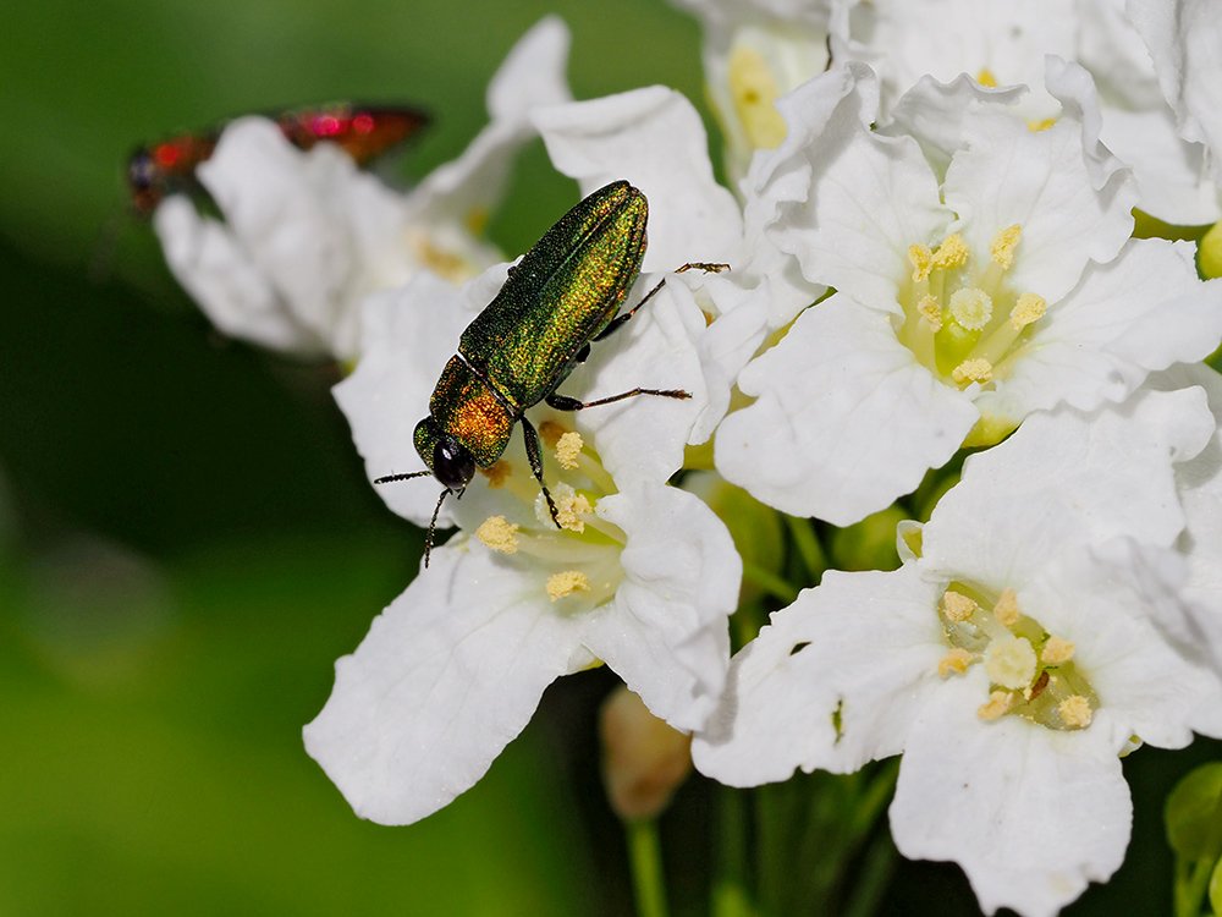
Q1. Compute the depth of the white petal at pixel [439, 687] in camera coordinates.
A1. 45 millimeters

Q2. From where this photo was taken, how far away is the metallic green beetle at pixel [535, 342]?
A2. 45 millimeters

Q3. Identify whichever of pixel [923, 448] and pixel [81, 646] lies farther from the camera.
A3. pixel [81, 646]

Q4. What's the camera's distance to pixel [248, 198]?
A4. 56 millimeters

